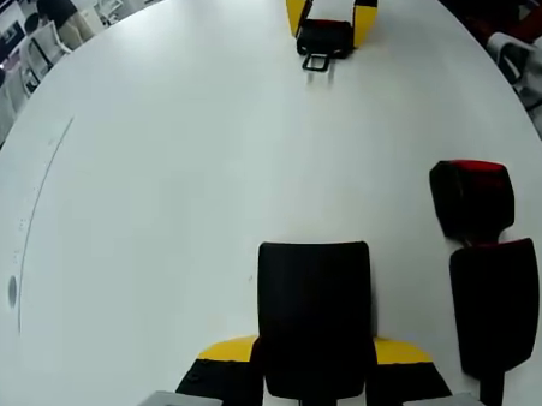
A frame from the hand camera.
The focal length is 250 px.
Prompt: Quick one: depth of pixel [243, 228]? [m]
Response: 0.157 metres

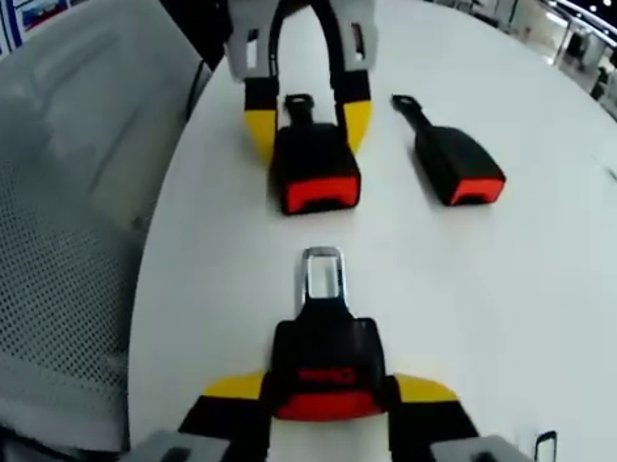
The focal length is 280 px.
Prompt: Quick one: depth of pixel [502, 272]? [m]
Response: 0.149 metres

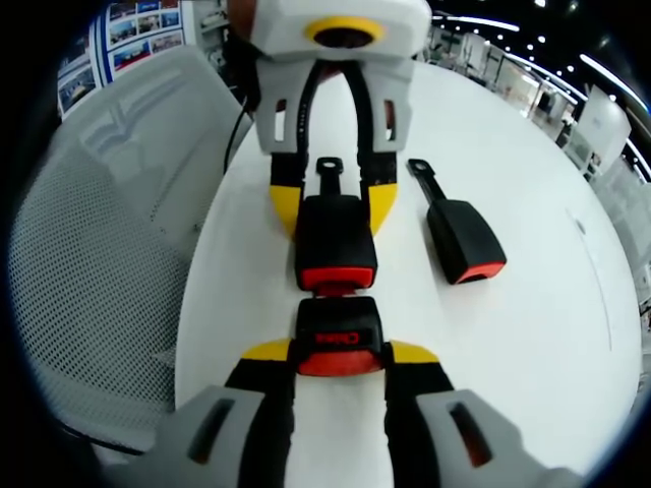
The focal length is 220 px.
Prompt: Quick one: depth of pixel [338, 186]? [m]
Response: 0.189 metres

